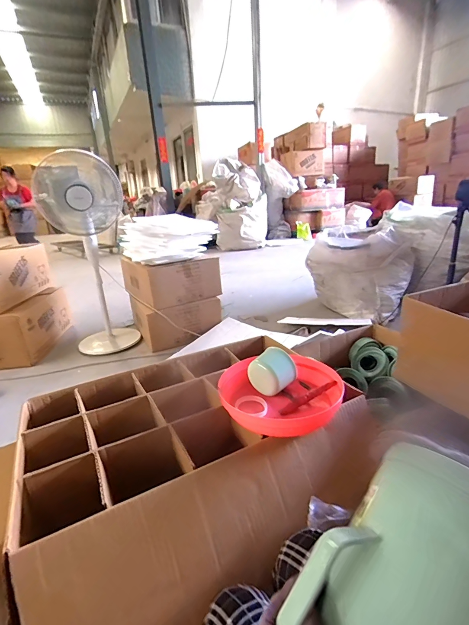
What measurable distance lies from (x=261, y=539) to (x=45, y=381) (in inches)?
63.89

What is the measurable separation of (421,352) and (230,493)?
0.707 m

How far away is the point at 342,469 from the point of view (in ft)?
1.999

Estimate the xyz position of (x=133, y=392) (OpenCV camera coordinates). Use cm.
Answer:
(-24.4, 19.3, 80.4)

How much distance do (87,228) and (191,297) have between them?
0.735m

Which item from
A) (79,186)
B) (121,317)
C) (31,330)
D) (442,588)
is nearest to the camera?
(442,588)

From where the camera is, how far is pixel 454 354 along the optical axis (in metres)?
0.843

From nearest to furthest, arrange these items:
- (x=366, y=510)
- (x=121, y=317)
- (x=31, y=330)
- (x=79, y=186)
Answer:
(x=366, y=510) → (x=79, y=186) → (x=31, y=330) → (x=121, y=317)

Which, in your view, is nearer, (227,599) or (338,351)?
(227,599)

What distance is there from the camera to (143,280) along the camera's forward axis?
82.57 inches

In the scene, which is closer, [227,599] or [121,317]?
[227,599]

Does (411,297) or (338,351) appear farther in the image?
(338,351)

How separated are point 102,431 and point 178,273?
60.69 inches

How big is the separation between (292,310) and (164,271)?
3.972 ft

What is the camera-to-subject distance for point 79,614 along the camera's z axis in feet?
1.292

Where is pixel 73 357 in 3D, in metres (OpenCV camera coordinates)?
(-1.025, 0.285, 2.125)

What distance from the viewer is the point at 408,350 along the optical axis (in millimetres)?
998

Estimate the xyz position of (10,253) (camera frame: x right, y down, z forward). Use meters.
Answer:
(-1.405, -0.368, 2.098)

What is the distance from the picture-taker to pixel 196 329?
2.280 metres

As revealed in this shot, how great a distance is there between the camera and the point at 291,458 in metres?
0.564

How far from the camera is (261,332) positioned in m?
2.257

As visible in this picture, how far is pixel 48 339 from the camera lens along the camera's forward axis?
204.1 cm

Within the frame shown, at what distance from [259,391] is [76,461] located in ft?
1.126
